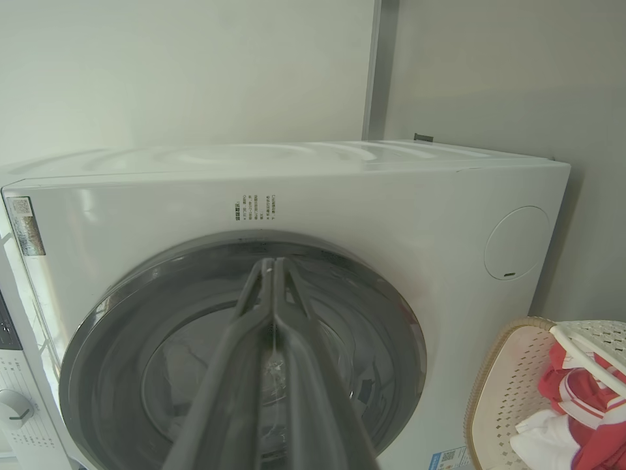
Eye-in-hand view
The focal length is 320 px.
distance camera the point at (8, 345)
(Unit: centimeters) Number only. 38.1
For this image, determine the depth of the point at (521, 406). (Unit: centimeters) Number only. 46.8
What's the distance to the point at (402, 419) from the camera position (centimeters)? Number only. 47.7
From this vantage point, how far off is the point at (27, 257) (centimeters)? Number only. 33.7
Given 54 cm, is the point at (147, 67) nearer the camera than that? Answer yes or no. no
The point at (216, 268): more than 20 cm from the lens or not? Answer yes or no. yes
